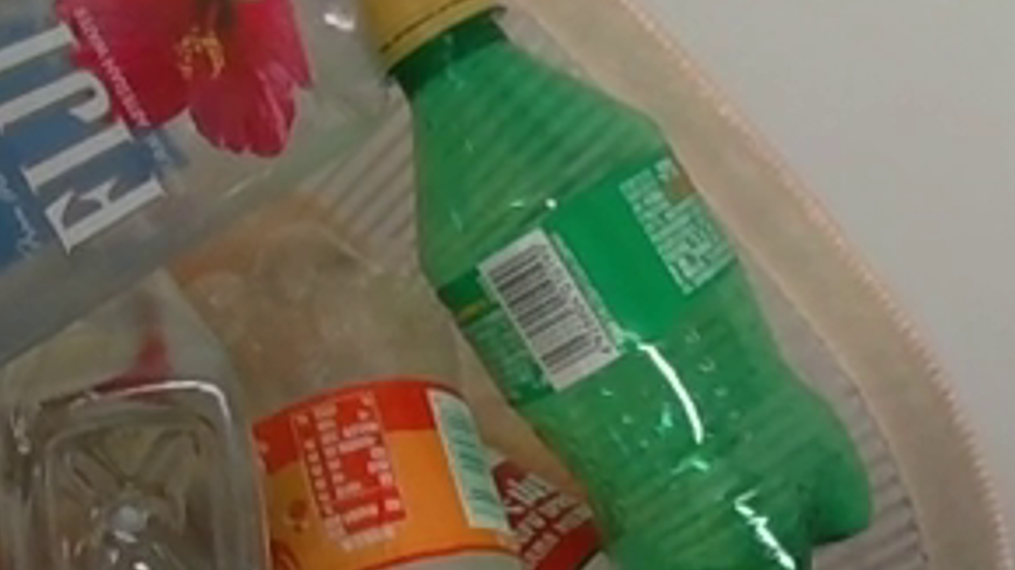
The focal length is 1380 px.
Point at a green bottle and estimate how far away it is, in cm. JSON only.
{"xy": [575, 257], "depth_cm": 28.3}
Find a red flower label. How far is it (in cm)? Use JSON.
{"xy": [187, 29], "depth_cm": 24.0}
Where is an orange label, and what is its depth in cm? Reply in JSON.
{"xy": [372, 466], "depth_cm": 27.8}
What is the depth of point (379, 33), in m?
0.296
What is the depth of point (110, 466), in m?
0.239
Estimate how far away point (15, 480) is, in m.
0.235
